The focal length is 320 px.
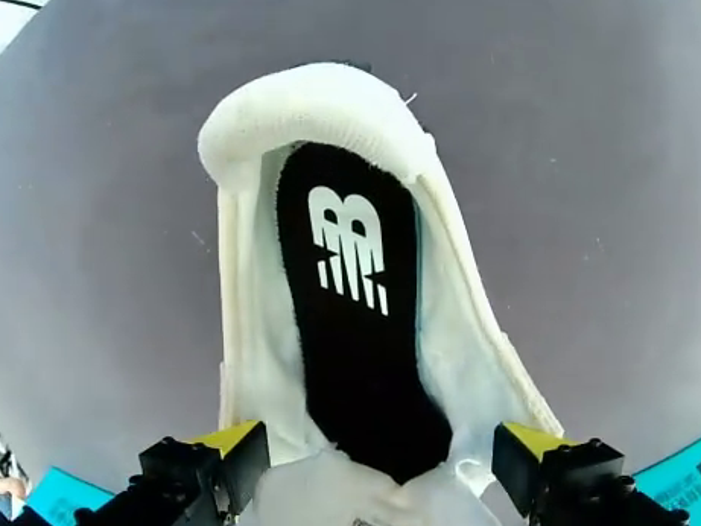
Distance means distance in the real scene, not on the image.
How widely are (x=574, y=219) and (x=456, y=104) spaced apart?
10.1cm

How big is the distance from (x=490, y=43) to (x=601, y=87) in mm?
85

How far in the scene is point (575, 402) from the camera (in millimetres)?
193

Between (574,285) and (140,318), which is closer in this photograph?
(574,285)

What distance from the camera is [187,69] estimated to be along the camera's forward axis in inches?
6.28

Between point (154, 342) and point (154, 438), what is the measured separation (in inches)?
4.34

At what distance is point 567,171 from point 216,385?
27.6cm

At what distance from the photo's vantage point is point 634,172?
0.504ft

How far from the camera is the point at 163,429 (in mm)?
221

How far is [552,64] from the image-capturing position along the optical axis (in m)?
0.14

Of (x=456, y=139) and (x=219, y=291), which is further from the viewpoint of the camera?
(x=219, y=291)

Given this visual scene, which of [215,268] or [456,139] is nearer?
[456,139]

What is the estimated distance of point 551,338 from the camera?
18.3cm

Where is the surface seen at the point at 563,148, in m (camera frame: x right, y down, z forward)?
(0.126, -0.076, 0.157)

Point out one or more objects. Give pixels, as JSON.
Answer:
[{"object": "black insole", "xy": [358, 315]}]

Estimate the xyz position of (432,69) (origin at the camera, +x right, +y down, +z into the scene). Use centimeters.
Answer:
(4.2, -11.1, 15.4)

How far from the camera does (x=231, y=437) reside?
83 millimetres

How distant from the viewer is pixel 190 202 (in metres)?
0.18
